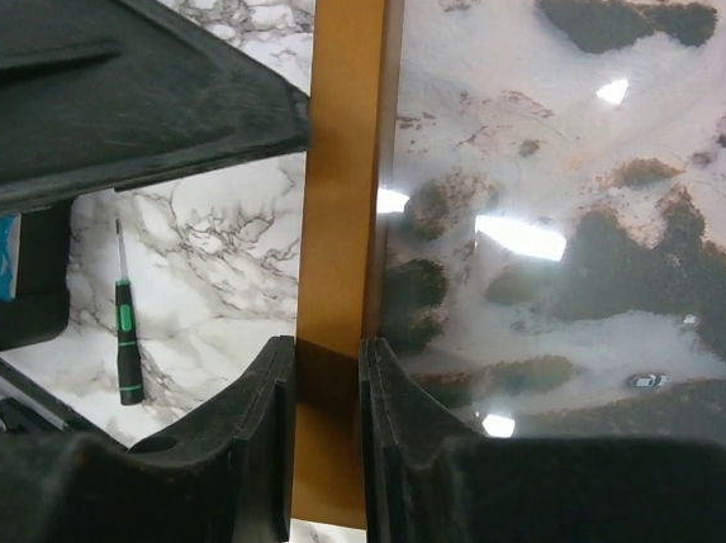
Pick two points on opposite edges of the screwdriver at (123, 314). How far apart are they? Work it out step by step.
True size ~ 15.0 cm
Opposite edges: (115, 219), (132, 404)
Apparent size = sqrt((132 - 115)**2 + (404 - 219)**2) = 186 px
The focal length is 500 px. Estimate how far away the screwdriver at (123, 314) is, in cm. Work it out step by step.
Depth = focal length * true size / apparent size = 500 * 15.0 / 186 = 40.3 cm
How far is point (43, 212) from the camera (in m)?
0.39
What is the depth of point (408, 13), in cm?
28.0
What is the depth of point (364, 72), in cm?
13.7
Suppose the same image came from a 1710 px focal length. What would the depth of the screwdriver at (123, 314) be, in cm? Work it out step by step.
Depth = focal length * true size / apparent size = 1710 * 15.0 / 186 = 137.9 cm
